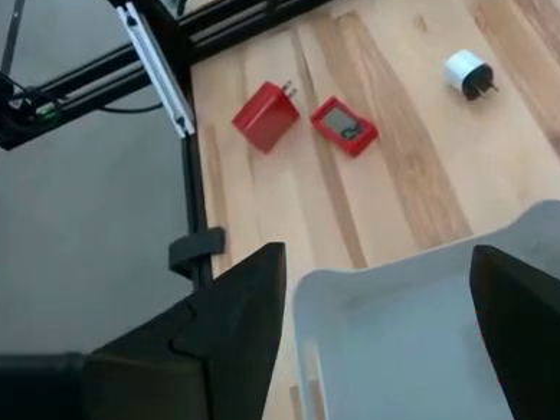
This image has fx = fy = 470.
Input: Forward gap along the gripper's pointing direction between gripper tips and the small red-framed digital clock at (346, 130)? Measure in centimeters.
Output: 34.3cm more.
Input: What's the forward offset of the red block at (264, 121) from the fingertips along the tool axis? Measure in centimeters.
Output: 35.7cm.
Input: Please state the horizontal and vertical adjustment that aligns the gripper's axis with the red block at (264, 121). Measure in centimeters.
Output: Go 8.2cm left and 4.8cm down.
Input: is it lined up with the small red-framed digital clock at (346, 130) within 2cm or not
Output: No.
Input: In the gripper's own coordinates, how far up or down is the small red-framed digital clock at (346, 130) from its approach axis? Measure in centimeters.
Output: It's 5.3cm down.
